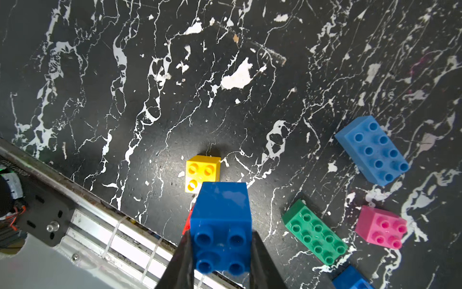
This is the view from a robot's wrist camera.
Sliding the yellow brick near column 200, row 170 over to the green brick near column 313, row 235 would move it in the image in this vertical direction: down.
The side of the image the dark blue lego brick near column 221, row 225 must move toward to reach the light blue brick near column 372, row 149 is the right.
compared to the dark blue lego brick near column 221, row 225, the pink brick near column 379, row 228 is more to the right in this shot.
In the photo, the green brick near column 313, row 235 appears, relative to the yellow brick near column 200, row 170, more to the right.
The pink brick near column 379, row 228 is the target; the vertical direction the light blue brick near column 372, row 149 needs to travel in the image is down.
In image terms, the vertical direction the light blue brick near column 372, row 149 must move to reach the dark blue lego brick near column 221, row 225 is down.
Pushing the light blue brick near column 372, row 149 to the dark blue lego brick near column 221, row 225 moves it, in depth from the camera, closer
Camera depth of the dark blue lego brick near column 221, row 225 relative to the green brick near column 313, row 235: closer.
